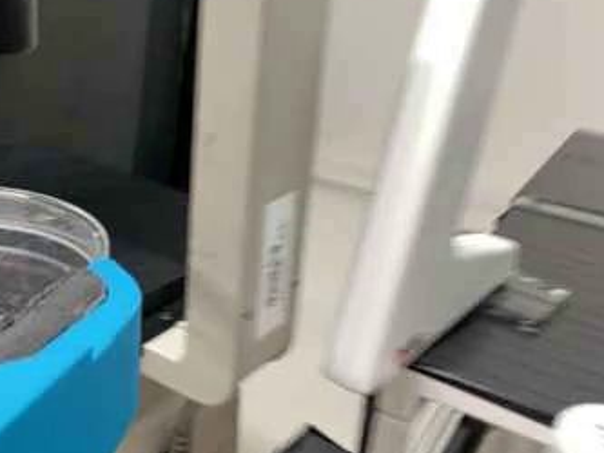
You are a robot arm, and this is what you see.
Q1. Calculate the distance from the spot at pixel (211, 321) to the spot at pixel (234, 89).
Options: 8.3 cm | 12.9 cm | 5.4 cm
A1. 8.3 cm

Q2. Straight-line distance, the spot at pixel (229, 125) to the spot at pixel (209, 270)?
Options: 3.0 cm | 1.8 cm | 5.2 cm
A2. 5.2 cm

Q3. Give me the range from the camera to the spot at pixel (234, 89).
Options: 7.1 cm | 25.5 cm | 13.5 cm
A3. 25.5 cm

Q4. Can you measure the spot at pixel (213, 62) to the spot at pixel (294, 100)?
A4. 3.2 cm

Q5. What distance separates the spot at pixel (209, 270) from the camera?
Options: 41.2 cm | 19.0 cm | 28.0 cm
A5. 28.0 cm

Q6. distance camera the spot at pixel (229, 125)
Options: 100.7 cm | 26.0 cm | 51.2 cm
A6. 26.0 cm

Q7. Tell me if the spot at pixel (294, 100) is nearer to the camera than 70 cm.
Options: Yes | No
A7. Yes

Q8. Taking 60 cm as the threshold, is the spot at pixel (211, 321) beyond it from the camera?
Options: Yes | No
A8. No

